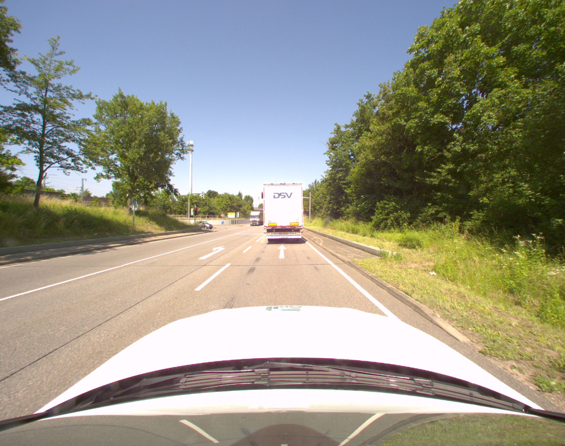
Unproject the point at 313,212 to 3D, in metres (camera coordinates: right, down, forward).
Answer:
(6.37, -2.17, 46.29)

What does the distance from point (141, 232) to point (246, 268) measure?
17.7 m

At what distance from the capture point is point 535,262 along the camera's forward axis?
5569 mm

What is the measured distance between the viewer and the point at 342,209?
24.8 m

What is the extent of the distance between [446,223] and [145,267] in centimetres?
1304

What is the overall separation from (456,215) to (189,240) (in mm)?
17529

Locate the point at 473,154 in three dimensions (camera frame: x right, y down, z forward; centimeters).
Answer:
(800, -284, 949)

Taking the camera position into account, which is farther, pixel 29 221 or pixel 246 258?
pixel 29 221

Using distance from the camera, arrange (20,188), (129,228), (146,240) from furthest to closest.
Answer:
(20,188) → (129,228) → (146,240)

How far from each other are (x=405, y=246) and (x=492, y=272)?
13.6 ft

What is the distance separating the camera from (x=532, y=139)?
19.1 feet

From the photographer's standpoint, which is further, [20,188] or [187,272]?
[20,188]

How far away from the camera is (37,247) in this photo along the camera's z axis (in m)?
10.3

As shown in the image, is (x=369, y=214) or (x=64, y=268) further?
(x=369, y=214)

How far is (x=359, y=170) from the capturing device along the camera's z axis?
55.5 ft

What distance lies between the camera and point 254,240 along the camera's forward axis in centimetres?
1818

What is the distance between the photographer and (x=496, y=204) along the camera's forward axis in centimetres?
766

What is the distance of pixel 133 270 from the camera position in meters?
7.26

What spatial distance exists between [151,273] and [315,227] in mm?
28126

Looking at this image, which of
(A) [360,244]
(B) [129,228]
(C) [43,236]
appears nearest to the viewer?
(A) [360,244]

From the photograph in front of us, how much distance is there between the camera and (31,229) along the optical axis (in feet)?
41.3

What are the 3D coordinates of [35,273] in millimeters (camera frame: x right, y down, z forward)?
(-7633, 1541, 6926)

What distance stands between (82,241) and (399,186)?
19.3 meters
